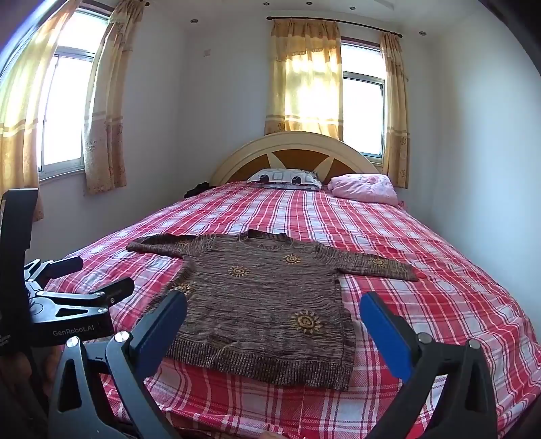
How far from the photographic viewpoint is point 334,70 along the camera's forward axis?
1.59 m

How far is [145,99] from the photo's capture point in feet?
4.72

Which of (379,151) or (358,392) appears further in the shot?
(379,151)

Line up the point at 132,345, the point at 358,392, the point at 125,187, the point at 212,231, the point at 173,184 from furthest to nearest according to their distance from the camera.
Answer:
the point at 173,184, the point at 125,187, the point at 212,231, the point at 358,392, the point at 132,345

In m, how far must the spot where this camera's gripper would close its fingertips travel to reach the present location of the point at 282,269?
0.42

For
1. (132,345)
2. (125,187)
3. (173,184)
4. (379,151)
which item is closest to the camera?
(132,345)

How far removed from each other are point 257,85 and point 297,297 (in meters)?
2.23

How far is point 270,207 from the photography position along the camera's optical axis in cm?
116.9

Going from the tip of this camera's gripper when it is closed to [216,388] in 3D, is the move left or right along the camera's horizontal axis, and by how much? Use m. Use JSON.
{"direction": "left", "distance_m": 0.099}

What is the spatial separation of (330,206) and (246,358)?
3.649 ft

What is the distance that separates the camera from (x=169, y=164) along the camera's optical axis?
2086 millimetres

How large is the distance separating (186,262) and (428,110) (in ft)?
8.87

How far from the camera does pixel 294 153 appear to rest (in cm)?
195.7

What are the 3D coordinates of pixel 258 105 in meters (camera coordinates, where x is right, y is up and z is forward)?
(-0.155, 1.350, 1.912)

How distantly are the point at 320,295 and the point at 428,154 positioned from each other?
2356 millimetres

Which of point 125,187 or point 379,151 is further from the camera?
point 379,151

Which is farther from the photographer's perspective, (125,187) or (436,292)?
(125,187)

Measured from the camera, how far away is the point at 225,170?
2144 millimetres

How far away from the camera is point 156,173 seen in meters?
1.87

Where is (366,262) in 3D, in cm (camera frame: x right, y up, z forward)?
(27.7, -9.1, 57.2)

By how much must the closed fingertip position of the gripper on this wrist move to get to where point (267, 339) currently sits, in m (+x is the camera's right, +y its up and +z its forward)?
(-0.011, -0.145, 0.189)

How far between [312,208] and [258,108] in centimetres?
143.9

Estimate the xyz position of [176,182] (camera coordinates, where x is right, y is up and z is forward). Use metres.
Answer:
(-1.167, 0.604, 2.276)

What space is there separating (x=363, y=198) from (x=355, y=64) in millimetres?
1598

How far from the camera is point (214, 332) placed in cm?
32.2

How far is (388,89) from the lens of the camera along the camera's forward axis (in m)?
1.52

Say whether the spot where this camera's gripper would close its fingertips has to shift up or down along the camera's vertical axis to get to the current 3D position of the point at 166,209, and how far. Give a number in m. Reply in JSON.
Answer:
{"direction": "up", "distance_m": 0.175}
